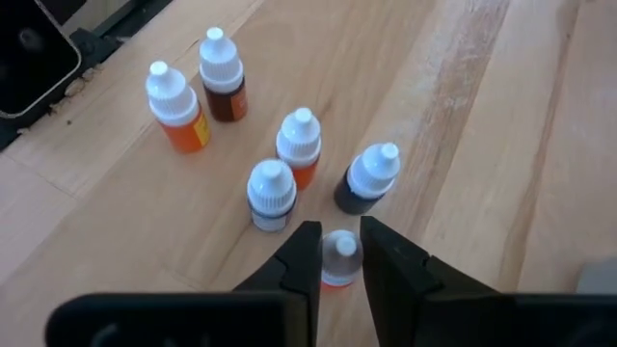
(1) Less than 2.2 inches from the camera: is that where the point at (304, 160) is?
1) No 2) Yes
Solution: 1
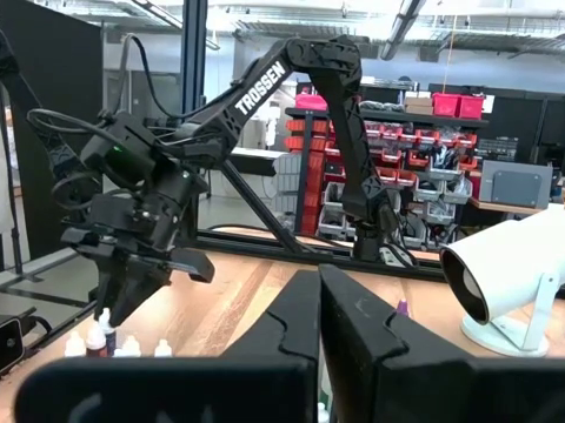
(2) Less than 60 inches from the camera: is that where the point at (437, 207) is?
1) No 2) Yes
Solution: 1
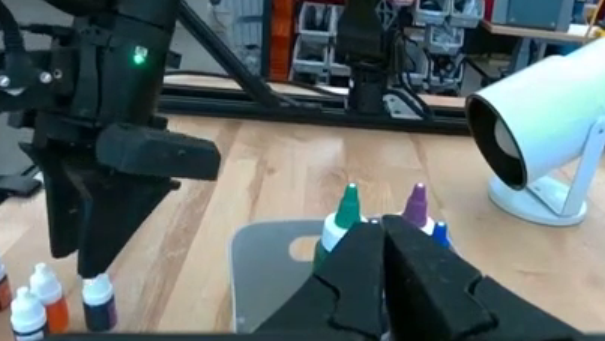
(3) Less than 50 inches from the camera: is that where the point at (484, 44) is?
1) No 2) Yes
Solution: 1
